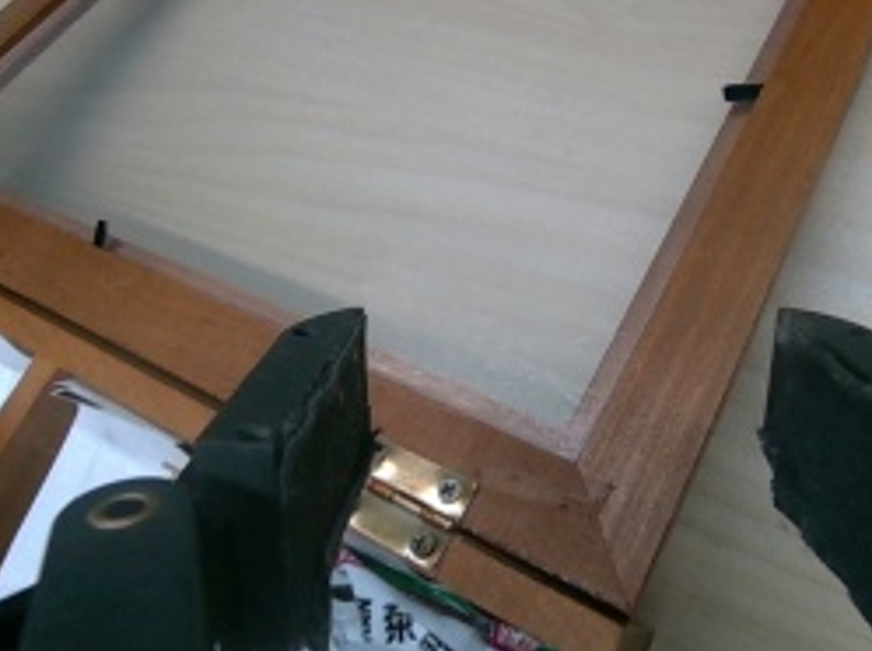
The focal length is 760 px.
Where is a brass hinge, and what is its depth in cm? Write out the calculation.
Pixel: (418, 495)
Edges: (388, 549), (432, 462)
Apparent span = sqrt((432 - 388)^2 + (549 - 462)^2) = 97 px
Physical span ≈ 1.6 cm
Distance from the camera = focal length * physical span / apparent span = 760 * 1.6 / 97 = 12.5 cm
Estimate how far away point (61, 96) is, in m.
0.279
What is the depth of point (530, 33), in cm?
22.7
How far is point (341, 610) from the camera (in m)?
0.129
